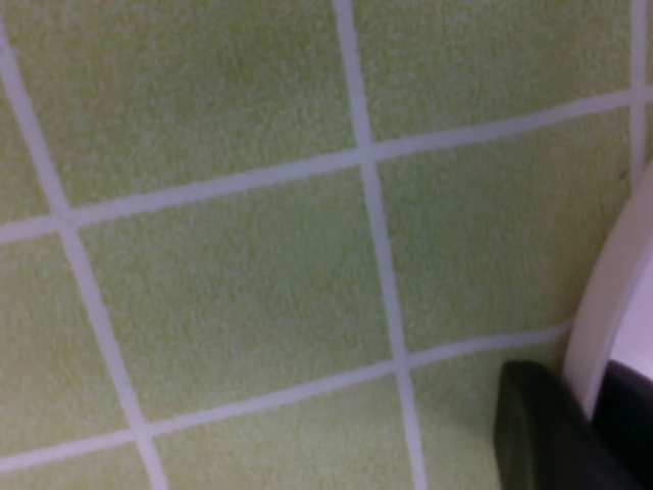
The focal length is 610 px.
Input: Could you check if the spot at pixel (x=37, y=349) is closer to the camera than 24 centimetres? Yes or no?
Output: yes
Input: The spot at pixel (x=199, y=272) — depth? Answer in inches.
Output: approximately 4.2 inches
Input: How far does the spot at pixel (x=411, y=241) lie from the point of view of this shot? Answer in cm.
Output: approximately 11.0 centimetres
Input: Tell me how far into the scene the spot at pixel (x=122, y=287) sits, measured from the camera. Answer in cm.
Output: approximately 10.4 centimetres
